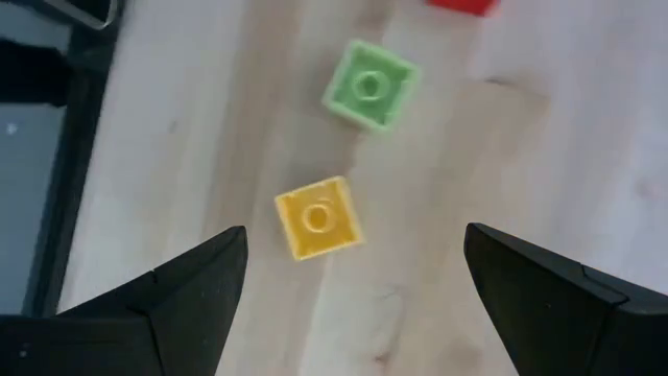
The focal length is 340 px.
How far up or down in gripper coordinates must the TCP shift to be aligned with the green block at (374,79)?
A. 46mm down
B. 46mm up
B. 46mm up
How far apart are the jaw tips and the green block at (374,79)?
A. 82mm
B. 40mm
A. 82mm
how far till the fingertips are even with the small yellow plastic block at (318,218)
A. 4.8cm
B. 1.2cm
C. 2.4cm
A. 4.8cm
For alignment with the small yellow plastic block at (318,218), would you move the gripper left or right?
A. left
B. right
A. left
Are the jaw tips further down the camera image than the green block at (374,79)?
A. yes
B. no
A. yes
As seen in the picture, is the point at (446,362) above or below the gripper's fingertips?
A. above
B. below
B. below
